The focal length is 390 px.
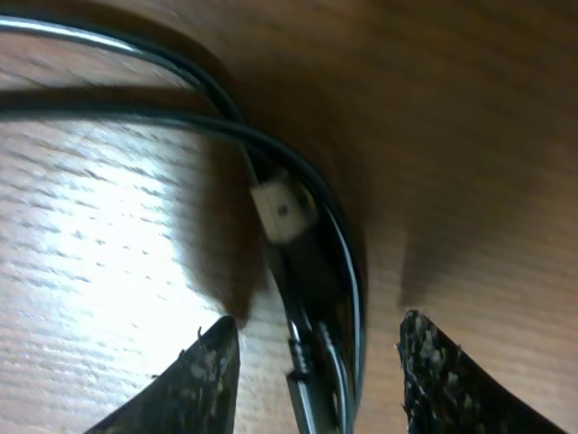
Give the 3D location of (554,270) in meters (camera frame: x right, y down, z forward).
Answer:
(0.074, 0.015, 0.104)

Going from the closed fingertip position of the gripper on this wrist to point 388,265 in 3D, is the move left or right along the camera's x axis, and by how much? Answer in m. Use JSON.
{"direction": "right", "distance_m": 0.020}

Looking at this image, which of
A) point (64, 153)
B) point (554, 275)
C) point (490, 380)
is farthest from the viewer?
point (554, 275)

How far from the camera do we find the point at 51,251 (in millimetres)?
92

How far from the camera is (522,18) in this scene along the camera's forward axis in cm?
7.9

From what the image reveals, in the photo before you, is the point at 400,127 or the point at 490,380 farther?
the point at 400,127

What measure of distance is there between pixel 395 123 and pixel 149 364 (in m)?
0.088

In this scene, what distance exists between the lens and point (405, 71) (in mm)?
81

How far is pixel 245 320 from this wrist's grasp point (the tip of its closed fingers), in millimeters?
20

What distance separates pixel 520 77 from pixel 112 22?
85mm

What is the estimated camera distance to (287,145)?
8.4 cm

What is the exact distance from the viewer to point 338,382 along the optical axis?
10.4 cm

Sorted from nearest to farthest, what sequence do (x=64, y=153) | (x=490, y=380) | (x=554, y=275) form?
(x=490, y=380)
(x=64, y=153)
(x=554, y=275)

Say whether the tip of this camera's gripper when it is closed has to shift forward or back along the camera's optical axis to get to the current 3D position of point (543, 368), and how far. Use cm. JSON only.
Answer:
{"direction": "forward", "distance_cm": 2.3}

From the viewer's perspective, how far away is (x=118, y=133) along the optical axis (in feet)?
0.271

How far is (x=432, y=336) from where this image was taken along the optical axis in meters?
0.079

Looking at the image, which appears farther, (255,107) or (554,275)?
(554,275)

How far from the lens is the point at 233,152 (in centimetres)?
8.6

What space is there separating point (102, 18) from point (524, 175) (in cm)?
9.8

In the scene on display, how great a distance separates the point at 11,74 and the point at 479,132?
0.321 feet

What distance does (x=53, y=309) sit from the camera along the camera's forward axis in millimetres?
97

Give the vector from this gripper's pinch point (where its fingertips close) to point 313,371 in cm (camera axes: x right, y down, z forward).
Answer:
(0.1, 0.6, 0.8)

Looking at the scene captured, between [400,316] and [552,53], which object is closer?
[552,53]

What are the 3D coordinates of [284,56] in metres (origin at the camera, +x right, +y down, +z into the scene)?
(-0.001, -0.032, 0.079)

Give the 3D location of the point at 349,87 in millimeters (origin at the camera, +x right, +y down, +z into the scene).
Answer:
(13, -27, 82)

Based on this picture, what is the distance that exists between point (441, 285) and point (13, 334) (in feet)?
0.358

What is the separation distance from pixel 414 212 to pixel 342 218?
0.72 inches
